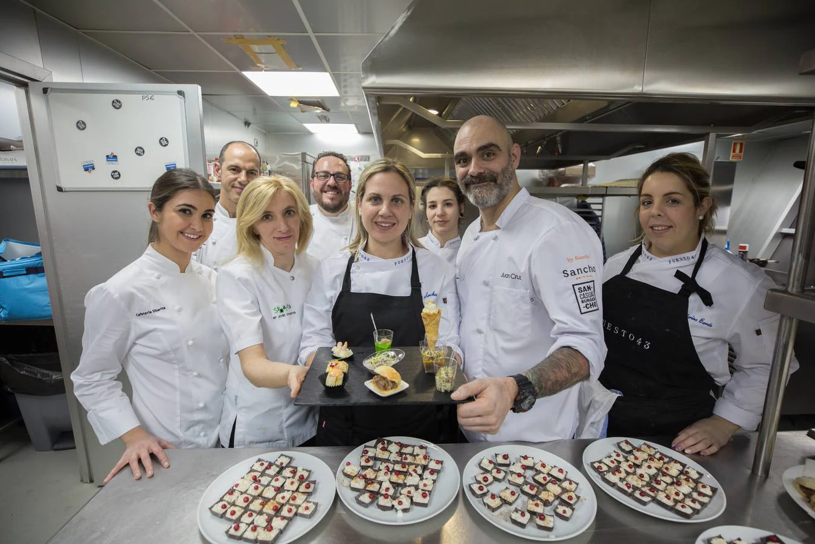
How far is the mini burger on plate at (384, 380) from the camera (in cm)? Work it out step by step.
Edges: (370, 381), (402, 381)
True size ≈ 10.8 cm
Apparent size = 402 − 370 = 32 px
Focal length ≈ 370 px
Depth = focal length × true size / apparent size = 370 × 10.8 / 32 = 124.9 cm
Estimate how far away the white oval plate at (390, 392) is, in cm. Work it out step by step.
Edges: (364, 385), (409, 386)
True size ≈ 15.2 cm
Apparent size = √((409 − 364)² + (386 − 385)²) = 45 px
Depth = focal length × true size / apparent size = 370 × 15.2 / 45 = 125.0 cm
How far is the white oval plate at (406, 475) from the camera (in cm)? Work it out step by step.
Edges: (335, 480), (460, 480)
True size ≈ 37.6 cm
Apparent size = 460 − 335 = 125 px
Depth = focal length × true size / apparent size = 370 × 37.6 / 125 = 111.3 cm
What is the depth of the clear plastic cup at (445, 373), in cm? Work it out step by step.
Edges: (449, 357), (442, 392)
True size ≈ 12.1 cm
Apparent size = √((449 − 442)² + (392 − 357)²) = 36 px
Depth = focal length × true size / apparent size = 370 × 12.1 / 36 = 124.4 cm
